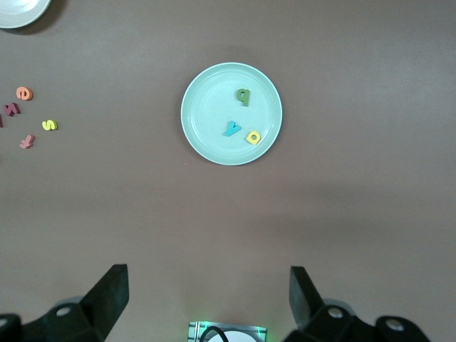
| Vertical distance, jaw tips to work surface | 432 millimeters. |
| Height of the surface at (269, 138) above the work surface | 17 millimeters. |
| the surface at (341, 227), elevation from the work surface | 0 millimeters. |
